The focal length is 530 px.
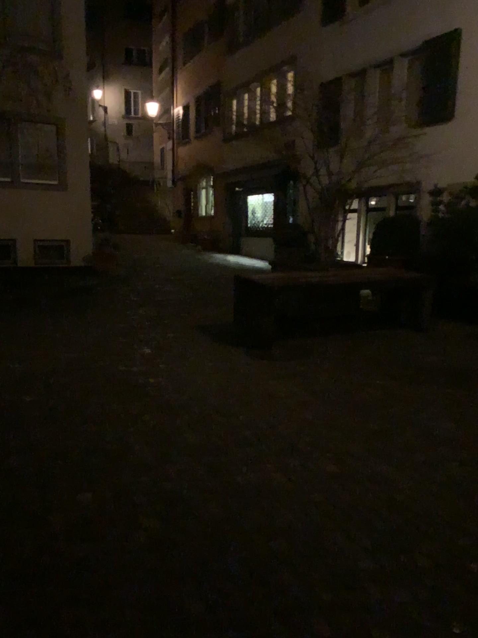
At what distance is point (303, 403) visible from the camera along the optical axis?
426 cm

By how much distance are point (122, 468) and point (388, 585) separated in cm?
157

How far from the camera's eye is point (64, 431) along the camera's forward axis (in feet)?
11.5

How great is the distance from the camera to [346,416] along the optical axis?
13.3 ft

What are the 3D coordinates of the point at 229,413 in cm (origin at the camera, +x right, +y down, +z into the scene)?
(-7, 76, 395)

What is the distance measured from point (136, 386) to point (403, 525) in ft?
8.26

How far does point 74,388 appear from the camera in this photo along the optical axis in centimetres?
430

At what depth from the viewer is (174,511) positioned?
8.63 ft

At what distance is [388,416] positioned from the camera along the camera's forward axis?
160 inches

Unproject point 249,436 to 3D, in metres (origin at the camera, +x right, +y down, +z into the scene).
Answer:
(0.07, 0.84, 3.57)

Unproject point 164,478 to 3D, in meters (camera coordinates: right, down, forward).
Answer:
(-0.41, 0.93, 2.95)

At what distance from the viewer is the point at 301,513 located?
2.66m

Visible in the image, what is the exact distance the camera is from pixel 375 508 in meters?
2.75

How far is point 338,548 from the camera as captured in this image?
2.39m
